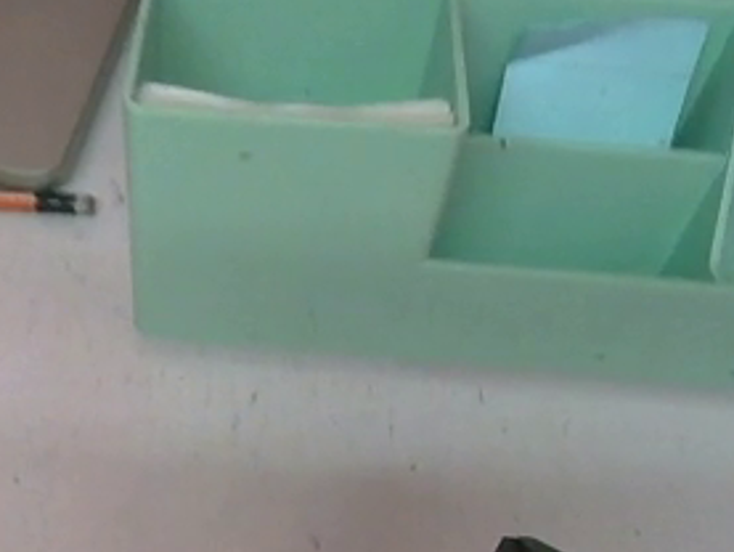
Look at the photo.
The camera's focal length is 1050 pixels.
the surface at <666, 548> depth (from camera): 30.4 cm
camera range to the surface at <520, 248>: 33.0 cm
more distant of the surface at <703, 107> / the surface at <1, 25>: The surface at <1, 25>
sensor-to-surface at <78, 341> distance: 32.1 cm
